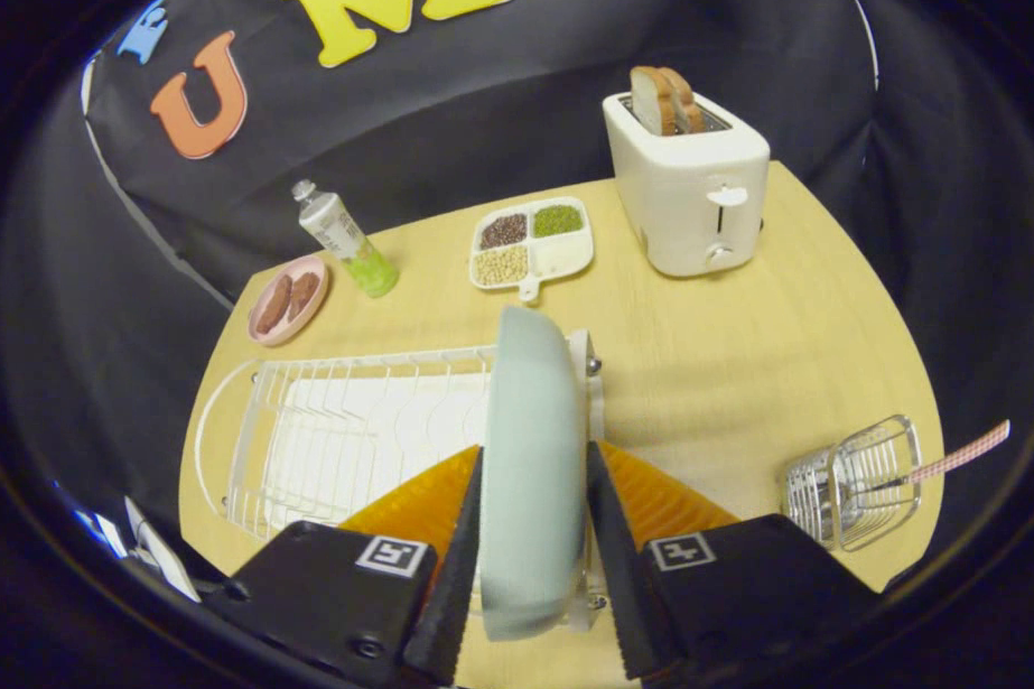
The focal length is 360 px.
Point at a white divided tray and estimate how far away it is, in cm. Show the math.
Pixel: (532, 243)
Edges: (468, 267), (591, 236)
Size in pixels = sqrt((591 - 468)^2 + (267 - 236)^2) = 127 px
Actual size: about 17.7 cm
Distance = focal length * actual size / size in pixels = 360 * 17.7 / 127 = 50.2 cm
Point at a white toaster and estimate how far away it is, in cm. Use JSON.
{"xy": [689, 187], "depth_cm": 28.8}
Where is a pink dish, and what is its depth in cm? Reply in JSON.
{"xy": [288, 301], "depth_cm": 56.8}
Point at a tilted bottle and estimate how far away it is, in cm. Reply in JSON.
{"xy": [345, 238], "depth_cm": 41.7}
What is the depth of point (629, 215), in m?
0.478
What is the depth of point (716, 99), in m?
0.490
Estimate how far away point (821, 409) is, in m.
0.252
